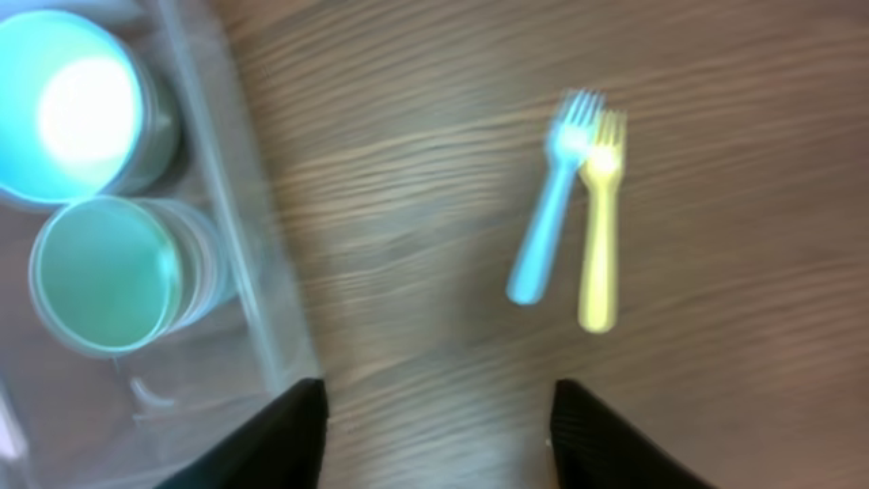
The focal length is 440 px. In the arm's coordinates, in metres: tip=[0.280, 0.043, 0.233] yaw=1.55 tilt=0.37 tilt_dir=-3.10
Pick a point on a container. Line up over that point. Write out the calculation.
Container: pixel (113, 420)
Spot straight below the gripper: (439, 268)
Error right in the picture ≈ -0.266 m
Error up in the picture ≈ -0.129 m
Picture right, in the arm's axes = (cos(yaw), sin(yaw)) = (cos(1.55), sin(1.55)) = (0.021, 1.000)
Picture up, in the arm's axes = (-sin(yaw), cos(yaw)) = (-1.000, 0.021)
Move = error right × picture right + error up × picture up = -0.266 × (0.021, 1.000) + (-0.129) × (-1.000, 0.021) = (0.123, -0.269) m
New position = tip + move = (0.280, 0.043) + (0.123, -0.269) = (0.403, -0.226) m
Length of the move = √(0.123² + (-0.269)²) = 0.296 m
Lined up to begin with (within 0.02 m)? 0.296 ≥ 0.02, so no
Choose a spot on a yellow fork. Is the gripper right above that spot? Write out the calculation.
Yellow fork: pixel (602, 171)
Spot straight below the gripper: (439, 268)
Error right in the picture ≈ 0.119 m
Error up in the picture ≈ 0.072 m
Picture right, in the arm's axes = (cos(yaw), sin(yaw)) = (cos(1.55), sin(1.55)) = (0.021, 1.000)
Picture up, in the arm's axes = (-sin(yaw), cos(yaw)) = (-1.000, 0.021)
Move = error right × picture right + error up × picture up = 0.119 × (0.021, 1.000) + 0.072 × (-1.000, 0.021) = (-0.070, 0.121) m
New position = tip + move = (0.280, 0.043) + (-0.070, 0.121) = (0.210, 0.164) m
Length of the move = √((-0.070)² + 0.121²) = 0.140 m
Lined up (within 0.02 m)? 0.140 ≥ 0.02, so no
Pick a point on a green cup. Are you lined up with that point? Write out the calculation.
Green cup: pixel (131, 277)
Spot straight below the gripper: (439, 268)
Error right in the picture ≈ -0.158 m
Error up in the picture ≈ 0.008 m, after correcting for the viewing angle (in raw pixels, the point is below the landing spot)
Picture right, in the arm's axes = (cos(yaw), sin(yaw)) = (cos(1.55), sin(1.55)) = (0.021, 1.000)
Picture up, in the arm's axes = (-sin(yaw), cos(yaw)) = (-1.000, 0.021)
Move = error right × picture right + error up × picture up = -0.158 × (0.021, 1.000) + 0.008 × (-1.000, 0.021) = (-0.011, -0.158) m
New position = tip + move = (0.280, 0.043) + (-0.011, -0.158) = (0.269, -0.115) m
Length of the move = √((-0.011)² + (-0.158)²) = 0.158 m
Lined up (within 0.02 m)? 0.158 ≥ 0.02, so no
